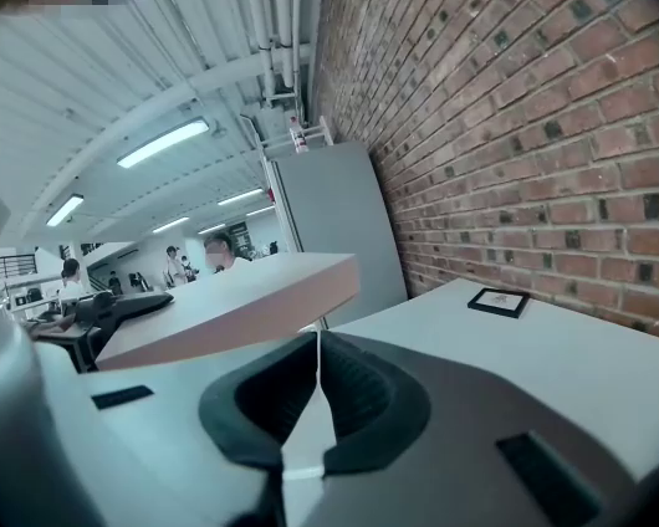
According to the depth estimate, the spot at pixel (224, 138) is two hundred twenty-four centimetres from the camera.
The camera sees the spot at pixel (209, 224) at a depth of three hundred thirty-one centimetres.
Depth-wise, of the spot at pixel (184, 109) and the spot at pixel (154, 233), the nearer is the spot at pixel (184, 109).
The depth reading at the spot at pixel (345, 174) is ninety-one centimetres.
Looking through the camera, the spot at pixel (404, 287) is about one hundred four centimetres away.
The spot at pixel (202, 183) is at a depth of three hundred twelve centimetres.
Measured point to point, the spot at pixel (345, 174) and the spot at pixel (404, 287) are seventy-one centimetres apart.
